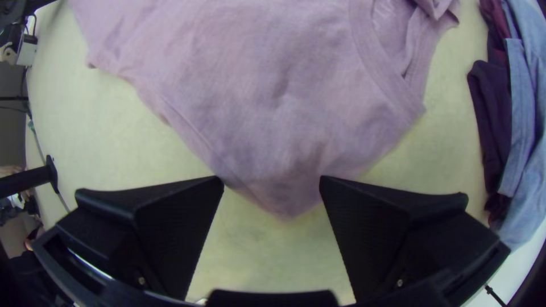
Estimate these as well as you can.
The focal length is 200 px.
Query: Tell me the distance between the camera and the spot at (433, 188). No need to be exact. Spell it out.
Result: Twelve centimetres
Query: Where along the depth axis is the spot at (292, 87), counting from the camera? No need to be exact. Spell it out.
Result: Twelve centimetres
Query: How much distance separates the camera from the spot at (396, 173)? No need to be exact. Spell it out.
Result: Twelve centimetres
